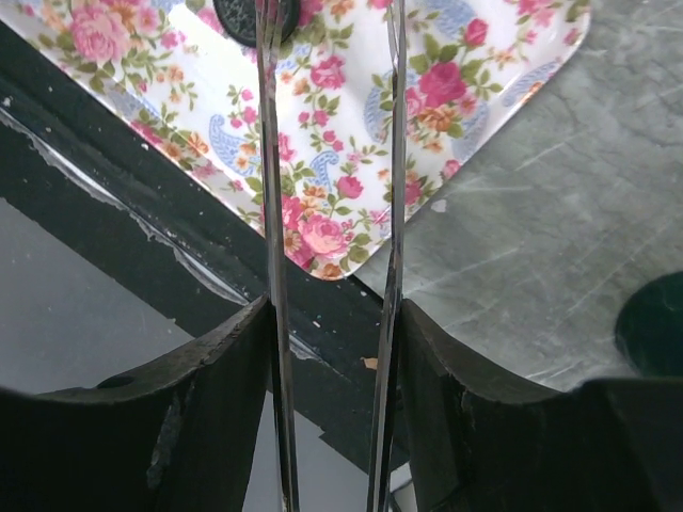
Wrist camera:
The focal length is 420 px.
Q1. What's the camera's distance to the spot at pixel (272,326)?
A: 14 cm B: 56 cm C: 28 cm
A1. A

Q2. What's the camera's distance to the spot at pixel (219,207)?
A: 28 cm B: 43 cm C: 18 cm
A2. A

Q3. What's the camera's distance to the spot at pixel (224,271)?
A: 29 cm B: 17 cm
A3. A

